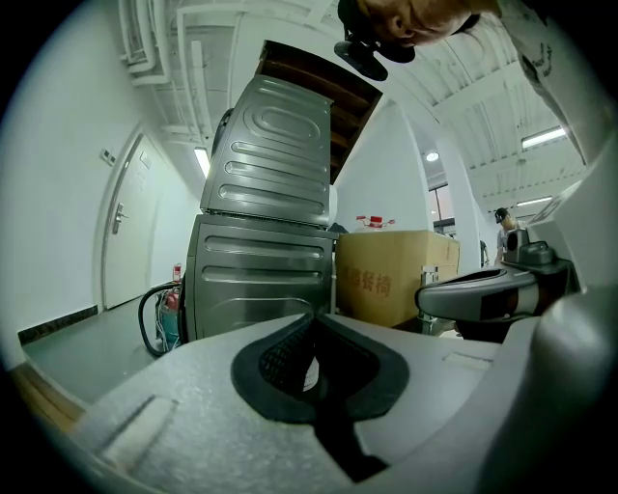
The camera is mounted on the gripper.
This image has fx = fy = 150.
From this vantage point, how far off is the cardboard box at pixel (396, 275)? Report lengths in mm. 515 millimeters
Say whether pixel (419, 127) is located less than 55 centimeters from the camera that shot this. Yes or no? No
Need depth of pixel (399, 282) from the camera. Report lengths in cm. 50.0 centimeters
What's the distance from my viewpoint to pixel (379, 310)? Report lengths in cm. 55.4 centimeters
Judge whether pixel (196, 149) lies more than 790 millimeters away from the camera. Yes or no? Yes
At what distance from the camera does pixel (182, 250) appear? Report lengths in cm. 255.9 centimeters
